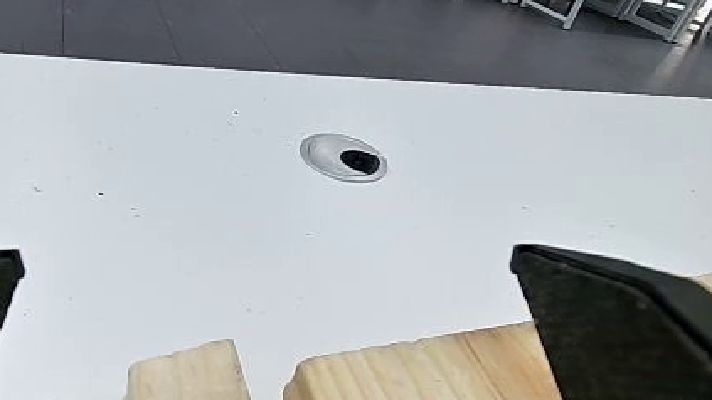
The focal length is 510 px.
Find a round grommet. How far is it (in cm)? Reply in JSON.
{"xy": [345, 158], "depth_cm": 34.9}
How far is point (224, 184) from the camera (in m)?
0.297
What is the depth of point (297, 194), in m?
0.304
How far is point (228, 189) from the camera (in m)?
0.293
